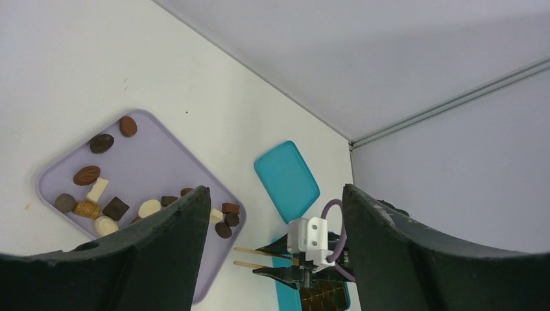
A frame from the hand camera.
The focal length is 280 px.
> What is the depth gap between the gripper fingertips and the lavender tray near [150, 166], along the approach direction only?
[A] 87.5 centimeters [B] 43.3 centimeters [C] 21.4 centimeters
[C]
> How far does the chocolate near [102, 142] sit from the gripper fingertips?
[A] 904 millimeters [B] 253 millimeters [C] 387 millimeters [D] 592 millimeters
[C]
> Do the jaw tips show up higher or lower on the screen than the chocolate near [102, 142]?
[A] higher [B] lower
[B]
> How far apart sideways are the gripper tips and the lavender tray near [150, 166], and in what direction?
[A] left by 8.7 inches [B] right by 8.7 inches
[A]
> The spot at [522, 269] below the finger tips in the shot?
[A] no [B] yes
[B]
